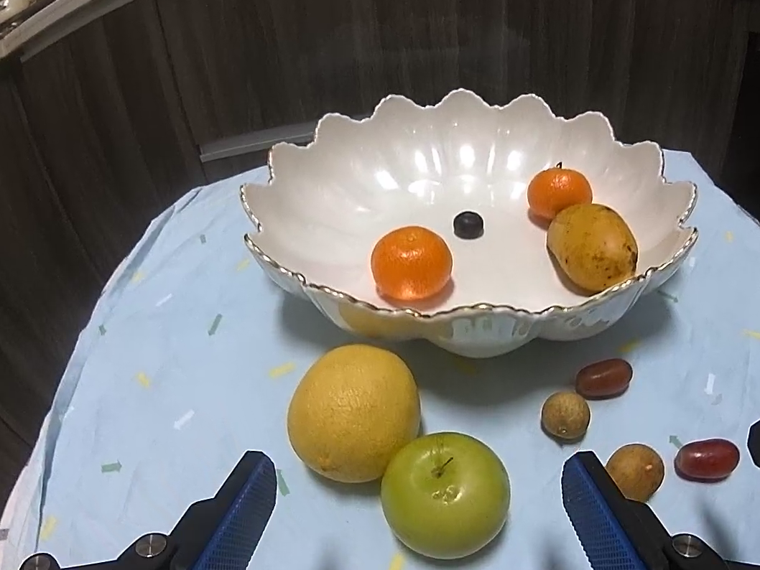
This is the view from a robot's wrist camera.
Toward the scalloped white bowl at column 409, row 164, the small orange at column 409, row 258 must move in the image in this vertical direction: up.
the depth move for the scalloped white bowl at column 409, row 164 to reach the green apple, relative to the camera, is closer
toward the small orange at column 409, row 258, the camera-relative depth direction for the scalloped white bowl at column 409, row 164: closer
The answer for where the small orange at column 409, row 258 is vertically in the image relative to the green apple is up.
